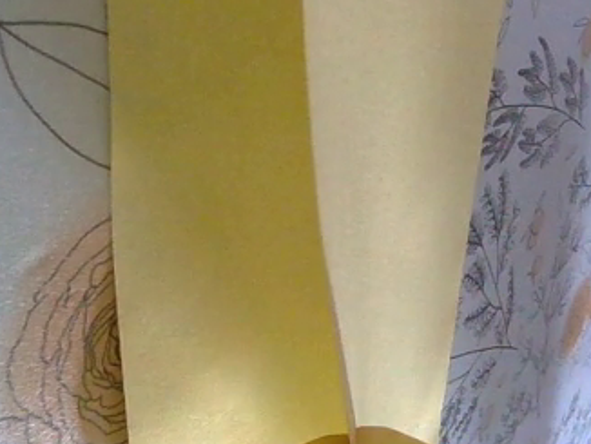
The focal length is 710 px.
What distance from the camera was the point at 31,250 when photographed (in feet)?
0.260

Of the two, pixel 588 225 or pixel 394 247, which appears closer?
pixel 394 247

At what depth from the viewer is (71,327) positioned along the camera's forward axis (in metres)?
0.086

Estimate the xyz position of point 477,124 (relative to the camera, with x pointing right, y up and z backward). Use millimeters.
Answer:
(43, 23, -162)

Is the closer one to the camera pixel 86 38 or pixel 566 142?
pixel 86 38

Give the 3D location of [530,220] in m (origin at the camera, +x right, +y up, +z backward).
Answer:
(0.074, 0.001, -0.218)

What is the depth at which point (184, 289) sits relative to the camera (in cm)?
9.5

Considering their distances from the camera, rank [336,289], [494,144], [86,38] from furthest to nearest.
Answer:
[494,144], [336,289], [86,38]

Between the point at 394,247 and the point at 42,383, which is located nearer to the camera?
the point at 42,383

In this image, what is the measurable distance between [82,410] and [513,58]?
13.1 centimetres

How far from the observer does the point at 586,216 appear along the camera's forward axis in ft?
0.909

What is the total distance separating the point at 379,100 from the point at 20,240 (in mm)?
67

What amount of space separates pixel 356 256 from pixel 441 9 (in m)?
0.050

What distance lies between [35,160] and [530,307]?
205mm

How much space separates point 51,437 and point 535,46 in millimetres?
151

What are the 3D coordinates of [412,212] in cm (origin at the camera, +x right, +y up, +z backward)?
(2.4, 0.2, -14.4)

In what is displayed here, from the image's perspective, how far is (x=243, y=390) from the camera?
0.350 ft

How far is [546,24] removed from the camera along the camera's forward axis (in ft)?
0.604

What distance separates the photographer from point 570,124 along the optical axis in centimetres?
22.5

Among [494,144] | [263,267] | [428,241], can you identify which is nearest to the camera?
[263,267]

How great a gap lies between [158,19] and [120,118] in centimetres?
1.2

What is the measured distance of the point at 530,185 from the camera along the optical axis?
0.209 metres

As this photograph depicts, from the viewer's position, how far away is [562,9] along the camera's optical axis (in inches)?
7.53
